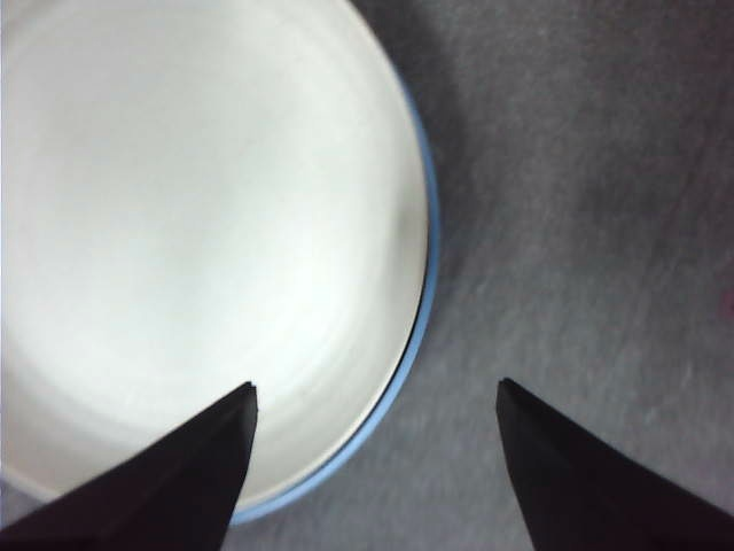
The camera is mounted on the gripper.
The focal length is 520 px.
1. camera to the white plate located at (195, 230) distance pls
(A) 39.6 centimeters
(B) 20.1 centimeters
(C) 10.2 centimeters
B
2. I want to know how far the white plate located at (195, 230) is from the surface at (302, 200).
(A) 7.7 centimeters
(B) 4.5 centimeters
B
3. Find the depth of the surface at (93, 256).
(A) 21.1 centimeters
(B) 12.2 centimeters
A
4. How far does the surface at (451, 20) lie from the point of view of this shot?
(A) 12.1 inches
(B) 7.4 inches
B
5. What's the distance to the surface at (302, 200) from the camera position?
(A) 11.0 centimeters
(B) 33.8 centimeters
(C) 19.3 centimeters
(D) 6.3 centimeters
C
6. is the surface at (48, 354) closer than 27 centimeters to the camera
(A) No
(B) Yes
B
